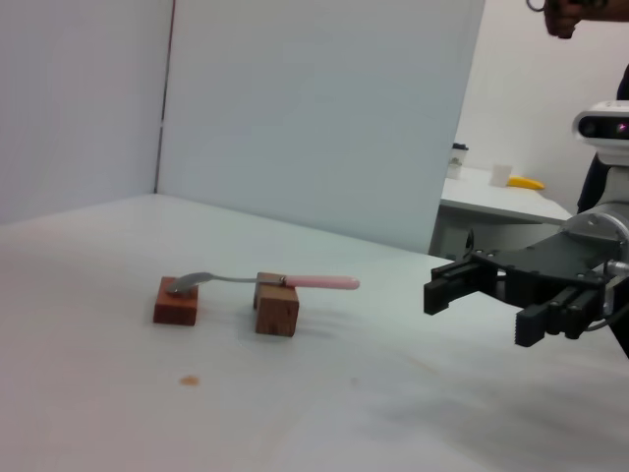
Between pixel <108, 265> and pixel <247, 359>, the nearer to the camera turns out to be pixel <247, 359>.
As the crow flies, pixel <226, 167> to pixel <48, 134> is 26 centimetres.
Pixel <559, 453> has a depth from the camera of 36 centimetres.
